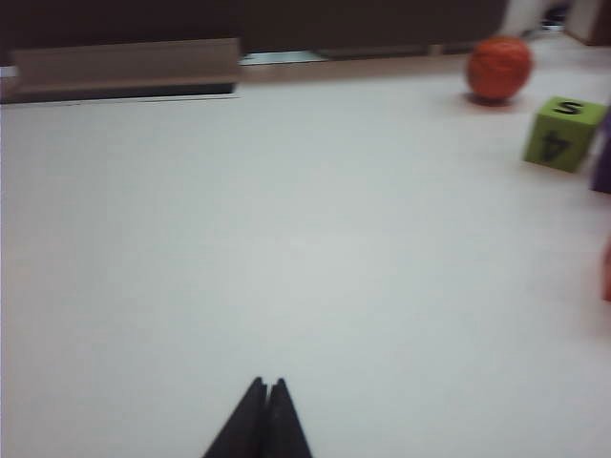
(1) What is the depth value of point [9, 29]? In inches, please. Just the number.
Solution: 27.6
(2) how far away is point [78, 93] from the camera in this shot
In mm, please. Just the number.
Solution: 672
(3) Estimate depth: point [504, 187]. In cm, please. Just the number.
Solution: 39.5
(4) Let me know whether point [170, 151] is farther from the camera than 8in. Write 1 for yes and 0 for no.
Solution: 1
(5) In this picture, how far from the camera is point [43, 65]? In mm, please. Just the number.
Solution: 708
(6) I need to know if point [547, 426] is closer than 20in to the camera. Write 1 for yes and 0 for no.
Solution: 1
